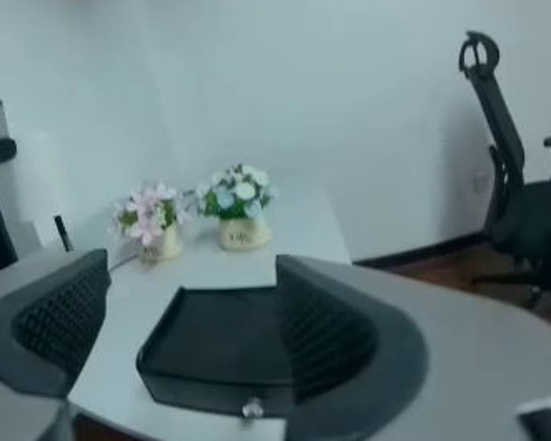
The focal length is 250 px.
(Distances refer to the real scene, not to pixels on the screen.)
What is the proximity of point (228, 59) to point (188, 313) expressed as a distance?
121.4cm

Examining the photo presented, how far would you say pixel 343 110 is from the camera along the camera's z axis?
117.3 cm

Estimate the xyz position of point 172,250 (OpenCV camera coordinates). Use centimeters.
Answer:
(-24.2, 8.3, 59.2)

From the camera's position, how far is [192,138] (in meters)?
1.27

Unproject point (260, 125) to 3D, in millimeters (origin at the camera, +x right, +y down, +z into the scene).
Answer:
(-60, -476, 1236)

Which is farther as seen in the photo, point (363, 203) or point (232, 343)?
point (363, 203)

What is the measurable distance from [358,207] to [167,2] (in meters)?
1.55

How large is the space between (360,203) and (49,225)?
4.729ft

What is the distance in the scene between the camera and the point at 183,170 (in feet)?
3.83

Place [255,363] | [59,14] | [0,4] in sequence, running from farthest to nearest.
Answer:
1. [59,14]
2. [0,4]
3. [255,363]

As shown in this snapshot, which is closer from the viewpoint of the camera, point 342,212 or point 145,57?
point 145,57

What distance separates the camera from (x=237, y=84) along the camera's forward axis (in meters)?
1.14

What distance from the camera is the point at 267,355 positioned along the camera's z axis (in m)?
0.26

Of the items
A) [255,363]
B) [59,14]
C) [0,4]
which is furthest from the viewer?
[59,14]

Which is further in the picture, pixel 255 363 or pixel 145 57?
pixel 145 57

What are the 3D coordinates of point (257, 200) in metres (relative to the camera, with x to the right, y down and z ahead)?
(-0.037, -0.040, 0.532)

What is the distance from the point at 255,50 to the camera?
41.84 inches

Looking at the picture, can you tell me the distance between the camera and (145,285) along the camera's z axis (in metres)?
0.50

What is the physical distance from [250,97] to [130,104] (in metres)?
0.63

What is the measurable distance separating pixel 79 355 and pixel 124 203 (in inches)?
20.70

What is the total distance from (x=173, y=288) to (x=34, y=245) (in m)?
0.75

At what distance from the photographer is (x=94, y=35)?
32.88 inches

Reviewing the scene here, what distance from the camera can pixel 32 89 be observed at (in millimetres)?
585
